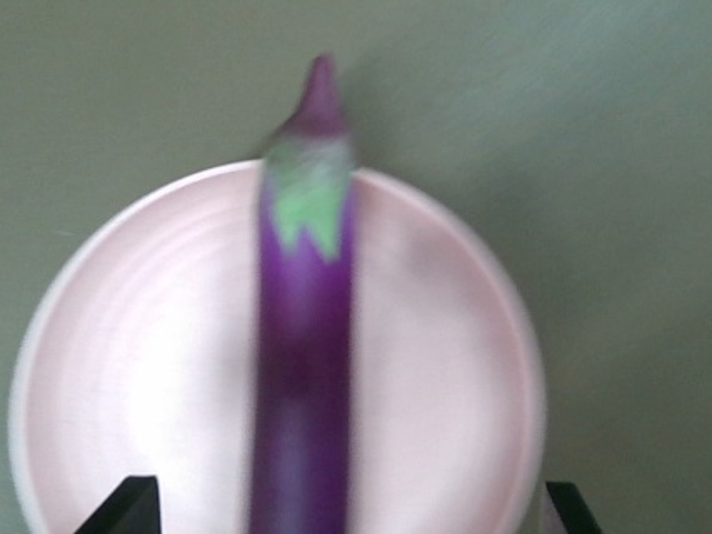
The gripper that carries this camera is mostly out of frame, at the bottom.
1. Aligning with the plate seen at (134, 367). Lateral correction? Vertical correction?
Left: 9.3 cm, up: 1.7 cm.
2. Give me the range from the camera to the plate.
25.5 cm.
